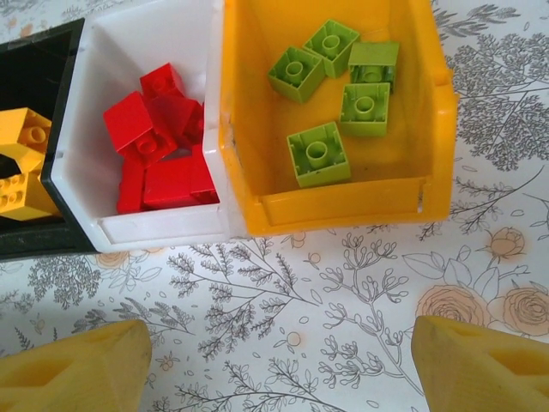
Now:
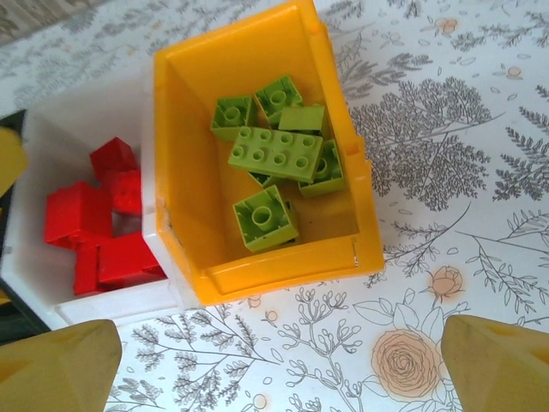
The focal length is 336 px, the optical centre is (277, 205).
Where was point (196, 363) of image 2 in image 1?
[230, 295]
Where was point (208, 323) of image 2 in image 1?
[247, 258]
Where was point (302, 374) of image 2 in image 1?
[341, 318]
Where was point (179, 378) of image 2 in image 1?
[212, 307]
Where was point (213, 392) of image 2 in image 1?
[246, 325]
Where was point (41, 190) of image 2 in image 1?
[94, 102]
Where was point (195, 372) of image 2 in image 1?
[229, 303]
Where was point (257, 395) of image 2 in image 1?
[292, 332]
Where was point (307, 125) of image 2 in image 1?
[380, 61]
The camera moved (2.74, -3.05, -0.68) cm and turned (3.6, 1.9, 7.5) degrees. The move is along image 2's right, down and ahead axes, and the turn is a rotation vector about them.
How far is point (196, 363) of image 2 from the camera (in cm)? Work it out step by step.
Match in image 1: (230, 295)
Lens distortion: small
Without the rotation = (230, 295) rotated by (-3.6, -1.9, -7.5) degrees = (231, 325)
Parallax in y = 325 - 363 = -38 px
Pixels from centre = 325 - 205 = 120 px
Depth = (focal length * move down - pixels from centre * move ahead) / parallax = (336 * (-3.05) - 120 * (-0.68)) / (-38) = (-1024.8 - (-81.6)) / (-38) = -943.2 / (-38) = 24.8 cm
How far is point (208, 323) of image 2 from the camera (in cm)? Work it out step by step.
Match in image 1: (247, 258)
Lens distortion: small
Without the rotation = (247, 258) rotated by (-3.6, -1.9, -7.5) degrees = (244, 284)
Parallax in y = 284 - 323 = -39 px
Pixels from centre = 284 - 205 = 79 px
Depth = (focal length * move down - pixels from centre * move ahead) / parallax = (336 * (-3.05) - 79 * (-0.68)) / (-39) = (-1024.8 - (-53.72)) / (-39) = -971.08 / (-39) = 24.9 cm
